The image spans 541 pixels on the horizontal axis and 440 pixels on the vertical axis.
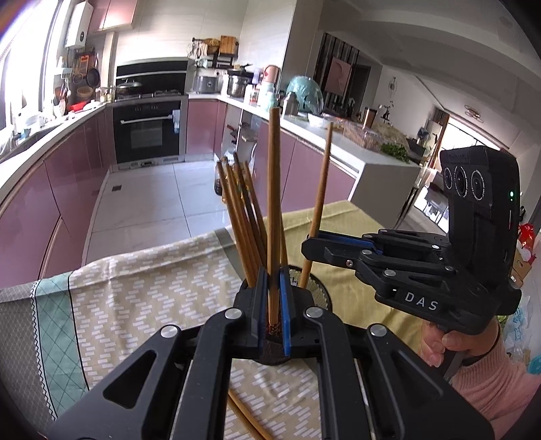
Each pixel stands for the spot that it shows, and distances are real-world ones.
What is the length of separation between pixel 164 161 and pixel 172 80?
1.011 metres

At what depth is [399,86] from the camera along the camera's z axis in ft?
11.200

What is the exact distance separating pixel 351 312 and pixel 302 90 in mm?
1601

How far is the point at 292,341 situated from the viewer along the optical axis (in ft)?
0.217

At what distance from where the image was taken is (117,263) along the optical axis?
264 mm

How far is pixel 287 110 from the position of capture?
48.86 inches

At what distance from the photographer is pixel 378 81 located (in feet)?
11.170

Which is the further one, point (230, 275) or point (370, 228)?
point (370, 228)

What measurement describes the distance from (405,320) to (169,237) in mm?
1408

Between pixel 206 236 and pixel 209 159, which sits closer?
pixel 206 236

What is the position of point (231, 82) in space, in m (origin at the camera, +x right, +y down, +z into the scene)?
(-0.403, -1.368, 1.729)

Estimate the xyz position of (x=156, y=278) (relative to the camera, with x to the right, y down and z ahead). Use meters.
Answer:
(-0.179, 0.092, 0.280)

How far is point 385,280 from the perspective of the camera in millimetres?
109

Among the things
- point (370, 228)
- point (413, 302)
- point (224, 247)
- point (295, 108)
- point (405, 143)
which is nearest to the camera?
point (413, 302)

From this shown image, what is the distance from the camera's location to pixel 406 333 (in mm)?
268

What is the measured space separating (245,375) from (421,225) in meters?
3.849

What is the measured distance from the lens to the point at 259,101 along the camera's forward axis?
1.550 m
